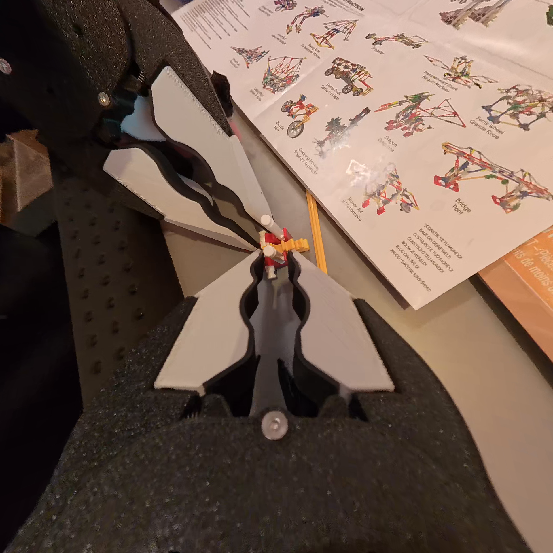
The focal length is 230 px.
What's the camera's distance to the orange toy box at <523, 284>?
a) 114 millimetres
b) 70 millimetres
a)
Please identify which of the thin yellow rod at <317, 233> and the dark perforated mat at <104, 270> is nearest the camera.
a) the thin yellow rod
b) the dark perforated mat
a)
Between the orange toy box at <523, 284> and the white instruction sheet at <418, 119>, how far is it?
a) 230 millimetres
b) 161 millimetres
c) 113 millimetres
c)
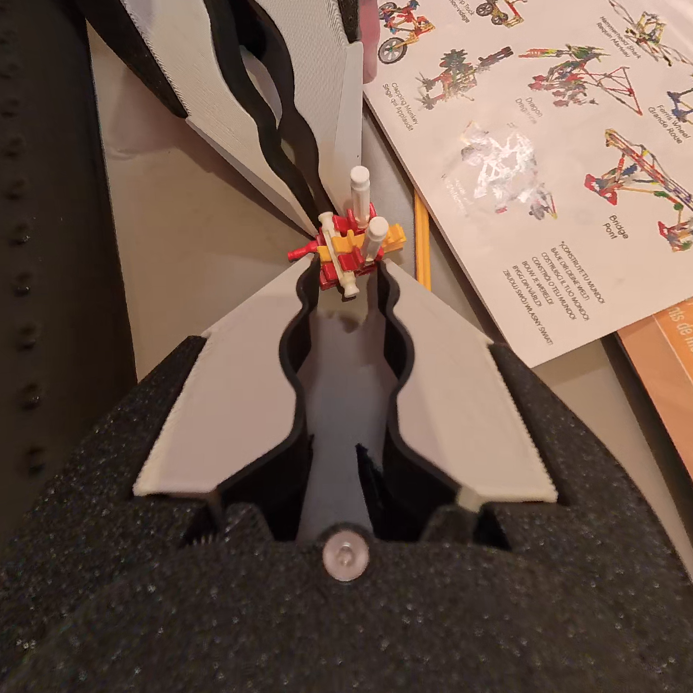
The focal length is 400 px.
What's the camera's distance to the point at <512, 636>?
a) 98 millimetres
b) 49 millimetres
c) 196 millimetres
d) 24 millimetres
b)
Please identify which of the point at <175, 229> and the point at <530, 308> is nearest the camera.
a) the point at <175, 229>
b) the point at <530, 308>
b)
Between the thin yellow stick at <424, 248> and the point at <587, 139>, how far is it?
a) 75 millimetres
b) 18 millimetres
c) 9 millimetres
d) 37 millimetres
a)
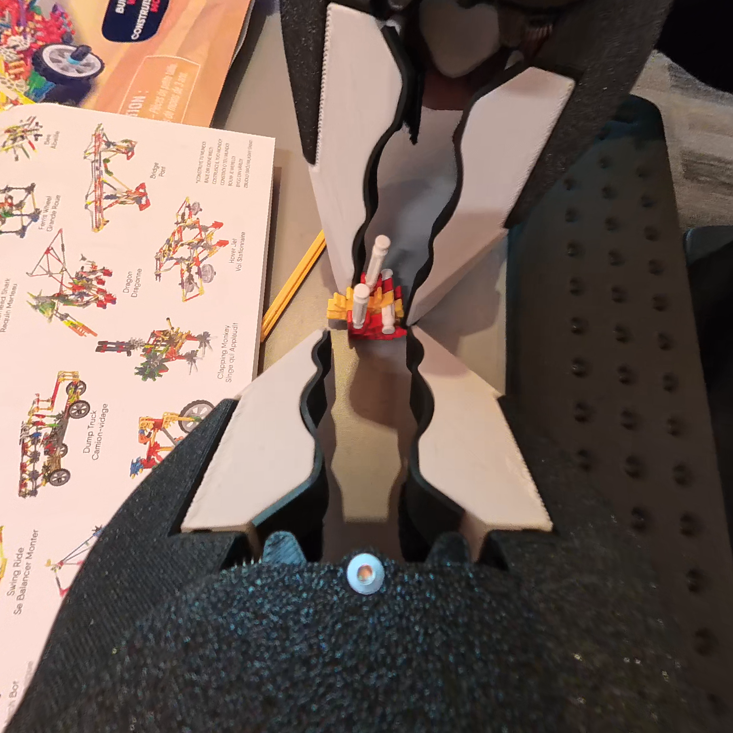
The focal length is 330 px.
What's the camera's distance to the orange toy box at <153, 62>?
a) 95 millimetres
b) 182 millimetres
b)
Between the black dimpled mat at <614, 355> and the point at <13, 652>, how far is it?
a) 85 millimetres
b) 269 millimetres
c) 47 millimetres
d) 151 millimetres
b)
